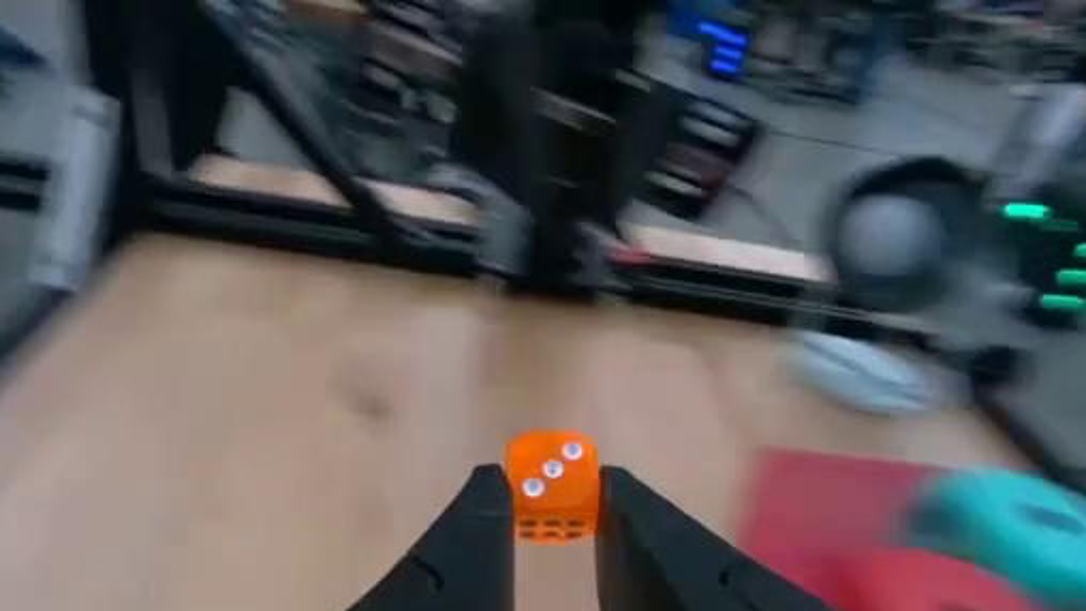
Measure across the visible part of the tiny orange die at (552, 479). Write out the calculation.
Physical size ≈ 1.8 cm
Opposite edges: (549, 429), (557, 544)
Apparent size = sqrt((557 - 549)^2 + (544 - 429)^2) = 115 px
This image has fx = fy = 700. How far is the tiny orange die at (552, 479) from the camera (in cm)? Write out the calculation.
Depth = focal length * physical size / apparent size = 700 * 1.8 / 115 = 11.0 cm
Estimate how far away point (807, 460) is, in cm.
37.0
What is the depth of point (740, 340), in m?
0.607
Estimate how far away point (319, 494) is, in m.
0.379
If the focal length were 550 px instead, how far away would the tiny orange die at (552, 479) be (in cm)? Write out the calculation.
Depth = focal length * physical size / apparent size = 550 * 1.8 / 115 = 8.6 cm
